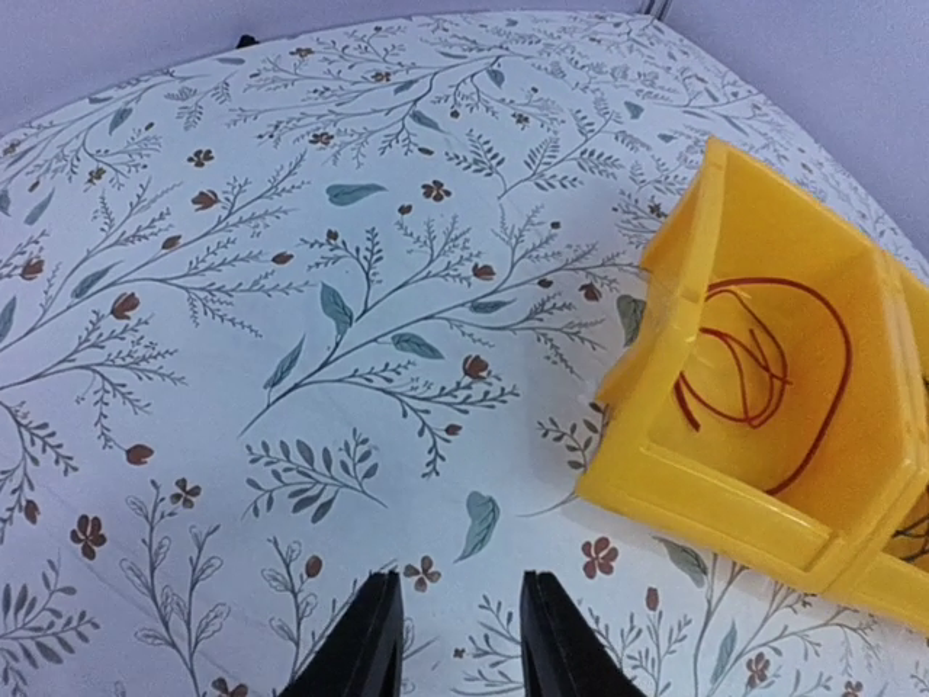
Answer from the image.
**Question:** How much further along its pointing direction must the tool tip go to reach the level of the yellow three-compartment bin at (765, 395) in cm?
**Answer:** Around 13.1 cm.

